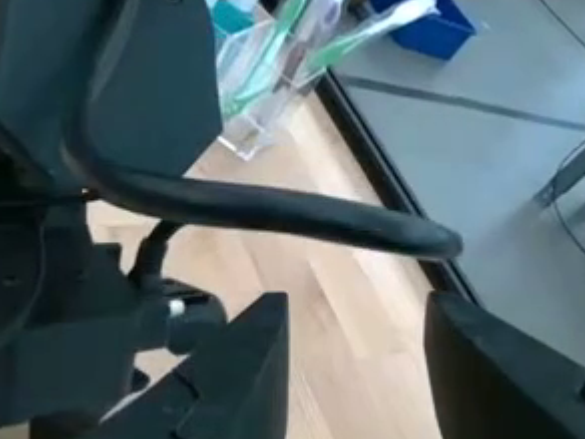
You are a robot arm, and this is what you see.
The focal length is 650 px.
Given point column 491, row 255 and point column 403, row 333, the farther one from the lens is point column 491, row 255.
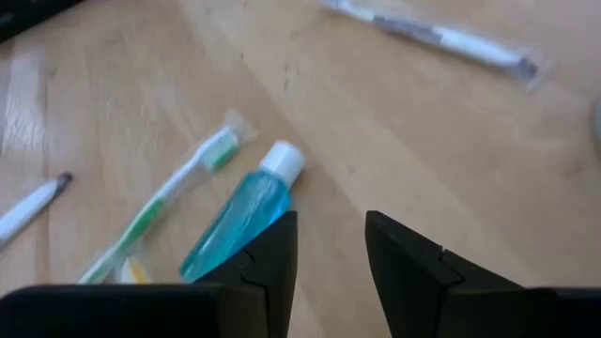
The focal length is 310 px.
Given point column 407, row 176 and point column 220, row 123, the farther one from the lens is point column 220, row 123.
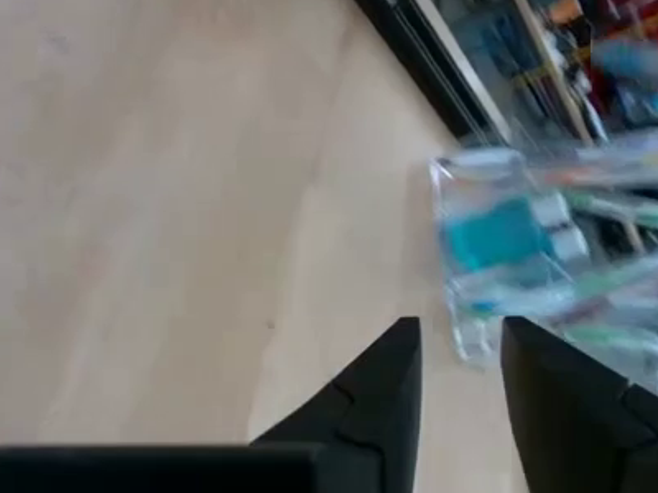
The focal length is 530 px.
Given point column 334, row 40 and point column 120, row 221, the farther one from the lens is point column 334, row 40.
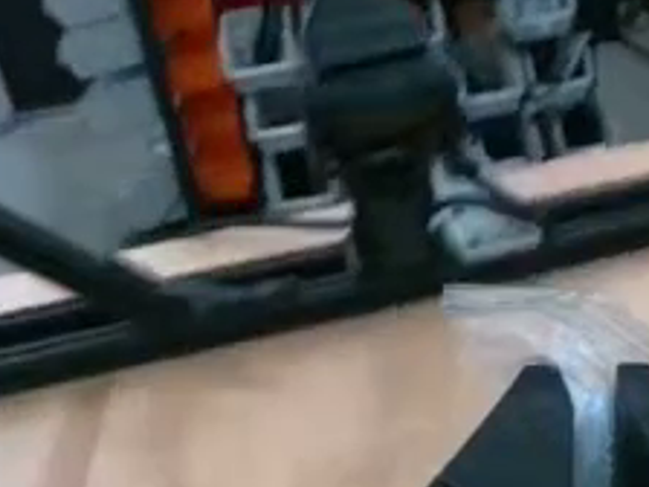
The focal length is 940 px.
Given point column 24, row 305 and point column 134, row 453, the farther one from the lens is point column 24, row 305.
